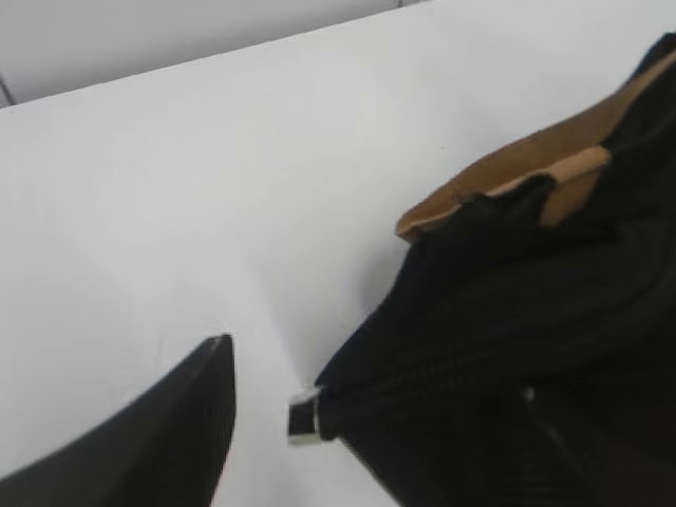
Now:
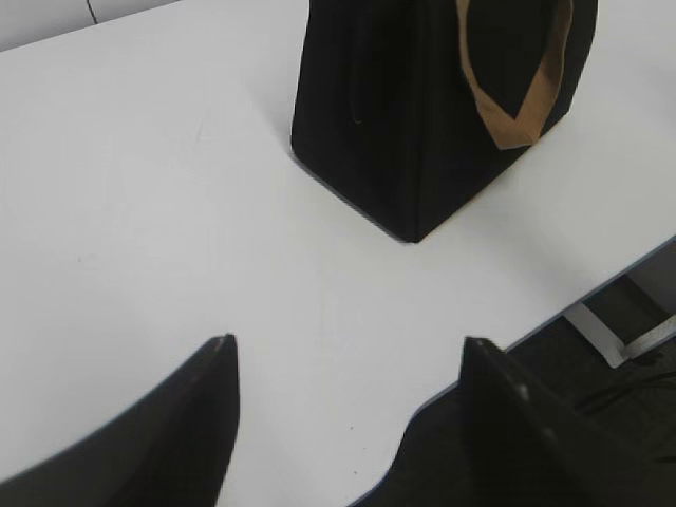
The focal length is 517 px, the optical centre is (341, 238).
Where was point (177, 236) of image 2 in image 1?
out of view
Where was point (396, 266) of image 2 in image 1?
out of view
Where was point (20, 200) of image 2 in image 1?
out of view
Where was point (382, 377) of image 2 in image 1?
out of view
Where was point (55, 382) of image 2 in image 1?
out of view
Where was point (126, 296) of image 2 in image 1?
out of view
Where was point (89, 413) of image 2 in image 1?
out of view
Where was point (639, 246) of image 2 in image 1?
out of view
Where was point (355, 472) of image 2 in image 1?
out of view
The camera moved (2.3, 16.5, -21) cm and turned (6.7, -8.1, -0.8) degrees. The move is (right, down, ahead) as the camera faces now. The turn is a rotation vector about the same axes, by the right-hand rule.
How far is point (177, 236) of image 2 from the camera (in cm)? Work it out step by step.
Same point in image 1: out of view, so can't triangulate
Estimated depth ~ 42.2 cm
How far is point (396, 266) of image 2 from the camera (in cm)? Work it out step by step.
Same point in image 1: out of view, so can't triangulate
Estimated depth ~ 41.4 cm
